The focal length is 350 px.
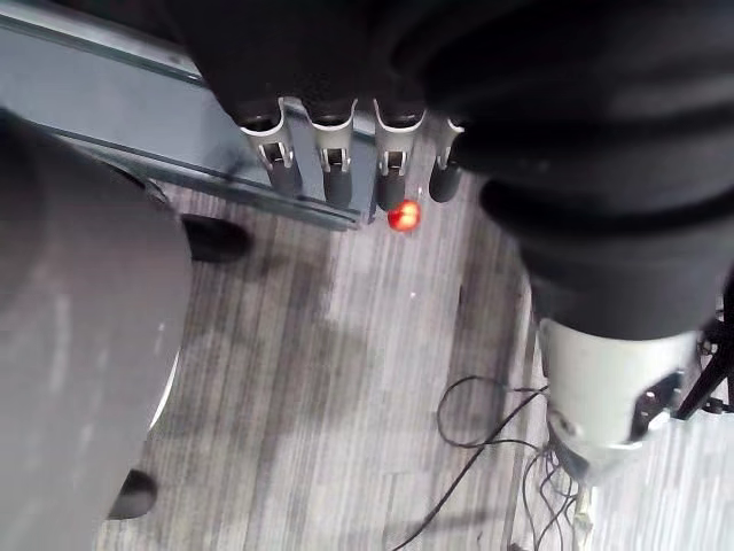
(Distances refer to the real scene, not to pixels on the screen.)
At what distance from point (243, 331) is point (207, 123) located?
30.8cm

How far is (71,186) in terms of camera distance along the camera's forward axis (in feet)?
0.390

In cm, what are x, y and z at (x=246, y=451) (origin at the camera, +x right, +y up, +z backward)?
(-21.8, -27.6, -57.6)

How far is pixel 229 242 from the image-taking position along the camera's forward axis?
0.539m

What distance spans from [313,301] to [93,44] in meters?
0.423

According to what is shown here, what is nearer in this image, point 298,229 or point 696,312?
point 696,312

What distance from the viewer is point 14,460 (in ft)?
0.327

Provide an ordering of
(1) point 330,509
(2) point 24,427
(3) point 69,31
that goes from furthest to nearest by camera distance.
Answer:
(1) point 330,509 → (3) point 69,31 → (2) point 24,427

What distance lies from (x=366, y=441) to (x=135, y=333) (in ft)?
1.923

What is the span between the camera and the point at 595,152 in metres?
0.054

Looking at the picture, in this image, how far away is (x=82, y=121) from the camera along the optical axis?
1.239 ft

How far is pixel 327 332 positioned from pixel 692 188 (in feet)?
1.947

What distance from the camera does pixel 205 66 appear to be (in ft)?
0.254

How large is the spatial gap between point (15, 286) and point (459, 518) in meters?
0.866

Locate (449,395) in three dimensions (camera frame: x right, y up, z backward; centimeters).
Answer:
(14.8, -23.2, -72.8)

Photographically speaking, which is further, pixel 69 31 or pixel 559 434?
pixel 69 31

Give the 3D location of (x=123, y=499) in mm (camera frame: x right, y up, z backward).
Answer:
(-369, -312, -502)

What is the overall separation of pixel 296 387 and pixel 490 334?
1.400 feet

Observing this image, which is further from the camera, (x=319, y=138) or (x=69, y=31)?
(x=69, y=31)

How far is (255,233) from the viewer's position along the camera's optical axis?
0.572 metres

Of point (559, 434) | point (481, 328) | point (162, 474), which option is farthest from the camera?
point (481, 328)

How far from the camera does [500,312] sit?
30.60 inches

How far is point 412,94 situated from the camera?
7.8 centimetres
